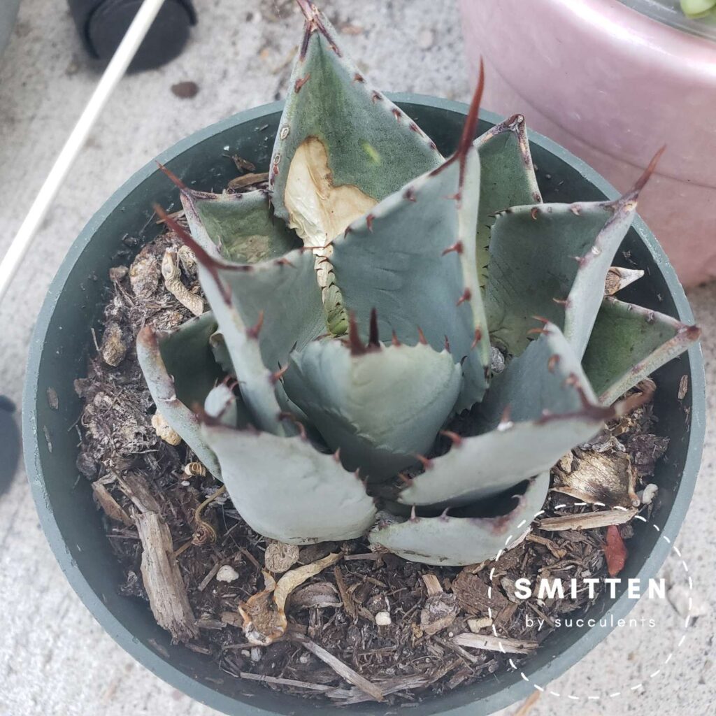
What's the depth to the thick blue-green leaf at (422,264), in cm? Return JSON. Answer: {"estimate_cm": 24.2}
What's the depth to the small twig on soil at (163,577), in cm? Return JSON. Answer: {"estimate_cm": 28.3}
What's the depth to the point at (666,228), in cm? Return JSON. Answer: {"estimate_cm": 34.1}
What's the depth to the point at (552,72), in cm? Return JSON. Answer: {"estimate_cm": 29.1}
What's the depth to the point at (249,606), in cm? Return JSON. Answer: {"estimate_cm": 27.9}
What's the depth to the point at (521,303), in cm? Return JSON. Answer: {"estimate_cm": 27.5}
